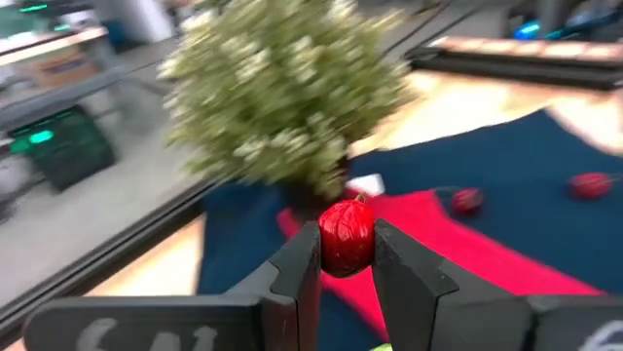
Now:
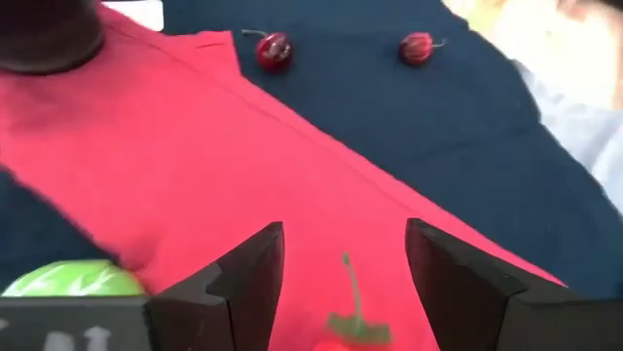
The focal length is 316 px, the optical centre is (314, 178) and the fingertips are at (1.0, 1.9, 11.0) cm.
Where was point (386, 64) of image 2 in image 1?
[563, 200]
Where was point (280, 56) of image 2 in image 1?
[474, 203]
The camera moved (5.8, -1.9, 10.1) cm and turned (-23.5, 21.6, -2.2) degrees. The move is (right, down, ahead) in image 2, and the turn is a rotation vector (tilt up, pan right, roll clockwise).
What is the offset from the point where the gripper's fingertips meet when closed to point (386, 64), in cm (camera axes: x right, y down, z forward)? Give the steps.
Same point in image 1: (563, 200)
Lens distortion: small, but the point shifts too little to triangulate reliably
Depth by eye: about 23.2 cm
Right of the camera = (x - centre x) * depth / focal length = (386 - 314) * 23.2 / 316 = 5.3 cm
Down from the camera = (y - centre y) * depth / focal length = (64 - 178) * 23.2 / 316 = -8.4 cm
From the fingertips = (right, down, depth) - fingertips = (5.3, -8.4, 23.2) - (1.0, 1.9, 11.0) = (4.3, -10.3, 12.2) cm
If I closed now, would that point be between the fingertips? no
